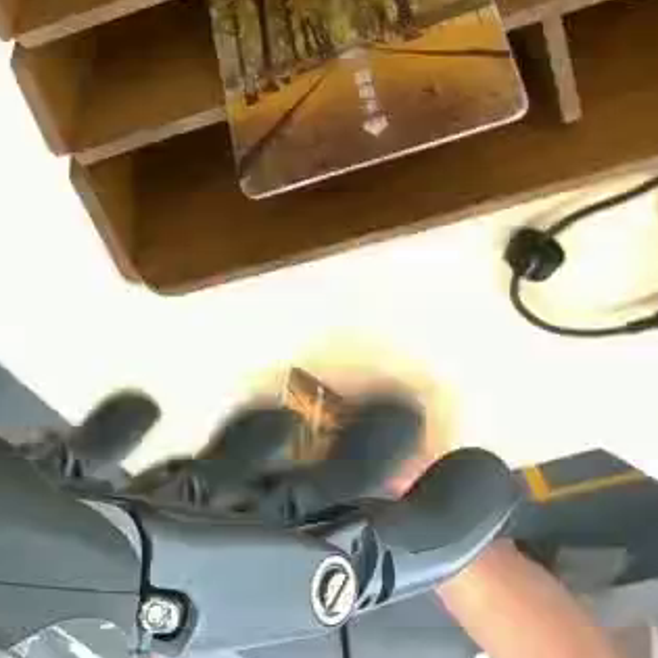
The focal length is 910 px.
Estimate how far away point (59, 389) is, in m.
0.472
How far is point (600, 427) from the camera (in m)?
0.533
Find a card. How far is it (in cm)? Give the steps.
Pixel: (368, 69)
Opposite edges: (227, 93), (496, 8)
Size in the image = √((496 - 227)² + (93 - 8)²) = 282 px
Physical size ≈ 5.4 cm
Depth = focal length · physical size / size in the image = 910 · 5.4 / 282 = 17.4 cm
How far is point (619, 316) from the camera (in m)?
0.451
